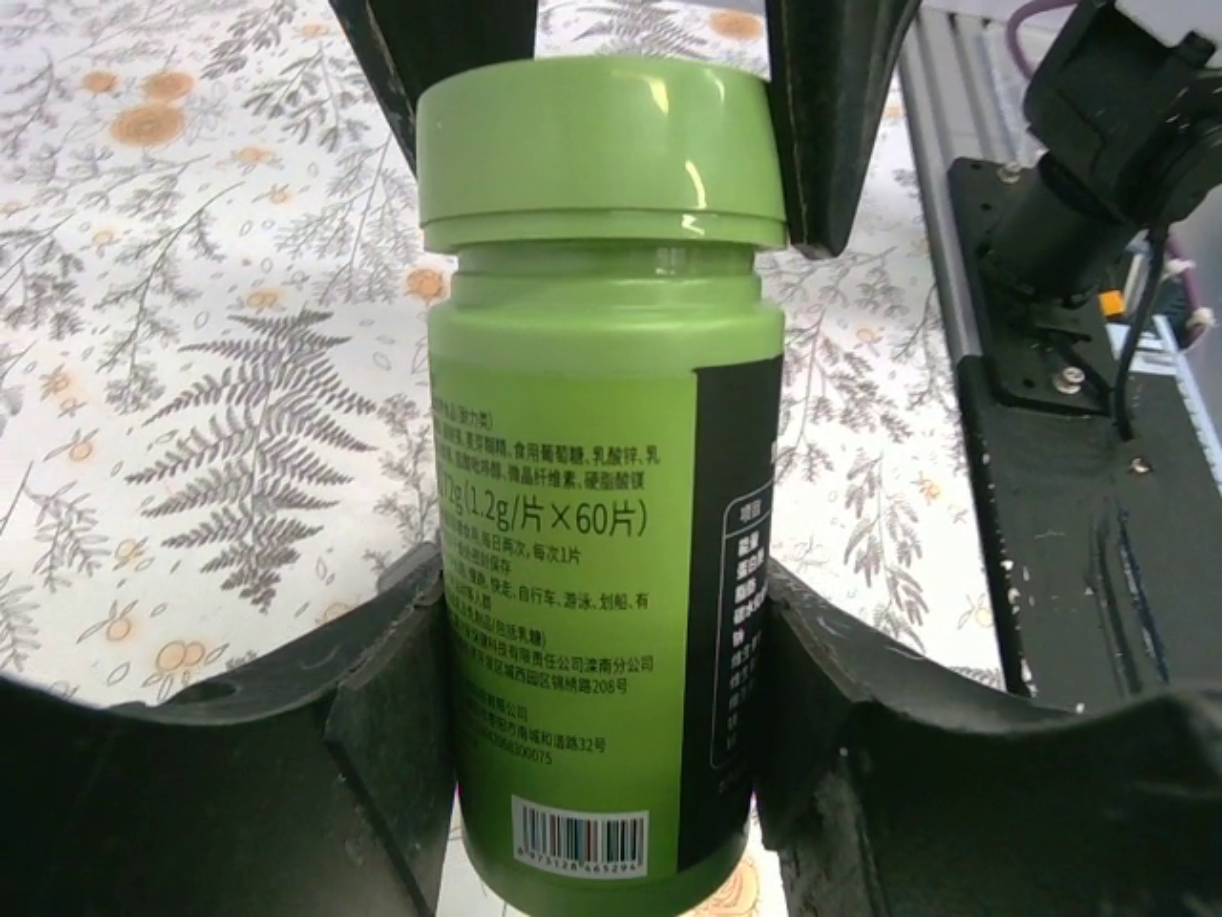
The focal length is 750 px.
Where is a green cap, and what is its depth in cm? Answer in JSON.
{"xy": [558, 148], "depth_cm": 7.9}
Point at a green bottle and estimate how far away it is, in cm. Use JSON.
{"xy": [600, 191], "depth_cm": 7.9}
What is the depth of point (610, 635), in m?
0.09
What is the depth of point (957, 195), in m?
0.46
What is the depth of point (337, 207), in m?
0.41
